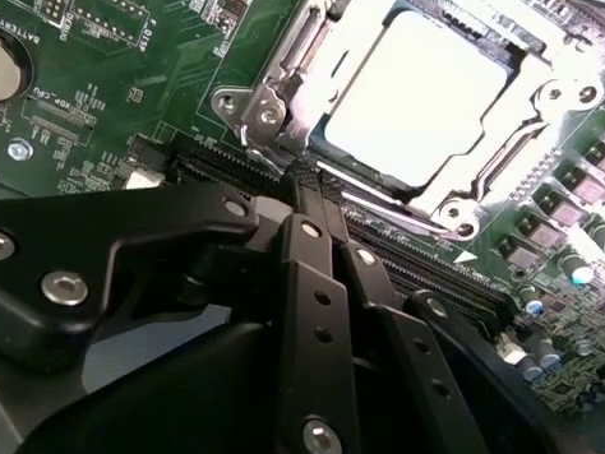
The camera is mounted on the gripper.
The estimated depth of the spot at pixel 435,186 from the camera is 16.6 cm.
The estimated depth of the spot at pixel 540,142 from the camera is 16.3 cm.
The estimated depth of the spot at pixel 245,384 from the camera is 7.6 cm.
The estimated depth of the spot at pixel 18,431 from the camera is 5.9 cm.
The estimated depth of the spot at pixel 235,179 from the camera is 16.5 cm.
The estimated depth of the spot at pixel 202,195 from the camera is 10.9 cm.
